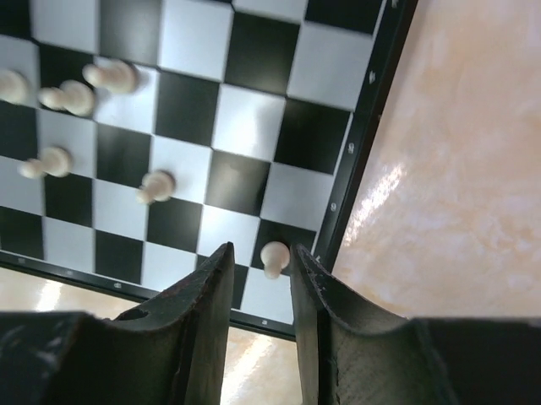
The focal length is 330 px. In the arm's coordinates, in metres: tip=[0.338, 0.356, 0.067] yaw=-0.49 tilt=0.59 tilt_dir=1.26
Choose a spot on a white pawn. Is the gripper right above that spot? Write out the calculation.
White pawn: pixel (275, 252)
Spot straight below the gripper: (270, 224)
Gap right in the picture ≈ 0.003 m
Gap up in the picture ≈ -0.014 m
Picture right, in the arm's axes = (cos(yaw), sin(yaw)) = (cos(-0.49), sin(-0.49)) = (0.882, -0.471)
Picture up, in the arm's axes = (-sin(yaw), cos(yaw)) = (0.471, 0.882)
Move = gap right × picture right + gap up × picture up = 0.003 × (0.882, -0.471) + (-0.014) × (0.471, 0.882) = (-0.004, -0.014) m
Goal = tip + move = (0.338, 0.356) + (-0.004, -0.014) = (0.334, 0.342) m
Length of the move = √((-0.004)² + (-0.014)²) = 0.015 m
Lined up (within 0.02 m)? 0.015 < 0.02, so yes
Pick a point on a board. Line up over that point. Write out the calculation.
Board: pixel (250, 105)
Spot straight below the gripper: (270, 224)
Gap right in the picture ≈ -0.011 m
Gap up in the picture ≈ 0.062 m
Picture right, in the arm's axes = (cos(yaw), sin(yaw)) = (cos(-0.49), sin(-0.49)) = (0.882, -0.471)
Picture up, in the arm's axes = (-sin(yaw), cos(yaw)) = (0.471, 0.882)
Move = gap right × picture right + gap up × picture up = -0.011 × (0.882, -0.471) + 0.062 × (0.471, 0.882) = (0.019, 0.060) m
Goal = tip + move = (0.338, 0.356) + (0.019, 0.060) = (0.357, 0.416) m
Length of the move = √(0.019² + 0.060²) = 0.063 m
Lined up before moving (within 0.02 m)? 0.063 ≥ 0.02, so no
